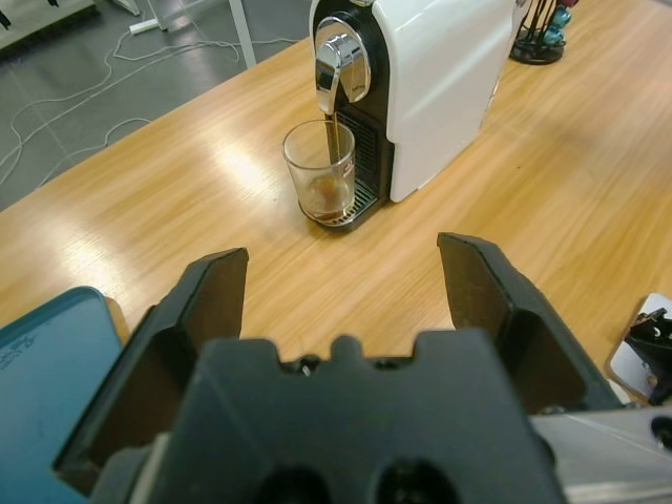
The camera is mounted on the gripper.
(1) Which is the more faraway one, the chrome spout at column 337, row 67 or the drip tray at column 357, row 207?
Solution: the drip tray
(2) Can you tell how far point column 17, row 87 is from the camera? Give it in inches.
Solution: approx. 81.0 inches
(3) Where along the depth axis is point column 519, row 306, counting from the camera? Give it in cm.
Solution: approx. 7.7 centimetres
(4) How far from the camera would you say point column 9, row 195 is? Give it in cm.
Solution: approx. 152.3 centimetres
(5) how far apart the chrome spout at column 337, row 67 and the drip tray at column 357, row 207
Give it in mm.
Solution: approx. 153 millimetres
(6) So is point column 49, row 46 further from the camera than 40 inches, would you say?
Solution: yes
